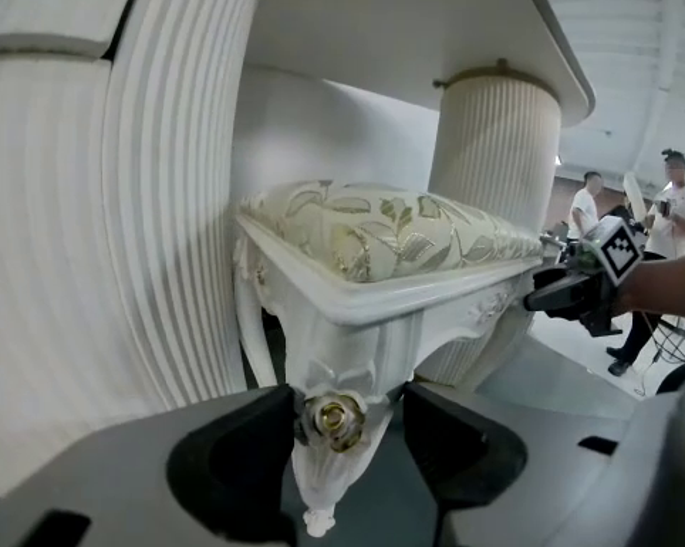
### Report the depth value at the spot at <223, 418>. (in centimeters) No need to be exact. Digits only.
6

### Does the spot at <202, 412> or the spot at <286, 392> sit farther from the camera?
spot at <286, 392>

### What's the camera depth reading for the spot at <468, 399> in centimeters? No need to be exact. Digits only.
7

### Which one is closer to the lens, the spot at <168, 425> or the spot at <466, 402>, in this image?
spot at <168, 425>

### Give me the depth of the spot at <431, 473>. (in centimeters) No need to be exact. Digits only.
6

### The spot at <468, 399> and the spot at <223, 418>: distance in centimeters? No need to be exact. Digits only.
9

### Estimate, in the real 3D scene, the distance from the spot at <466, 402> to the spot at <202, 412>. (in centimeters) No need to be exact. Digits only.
10

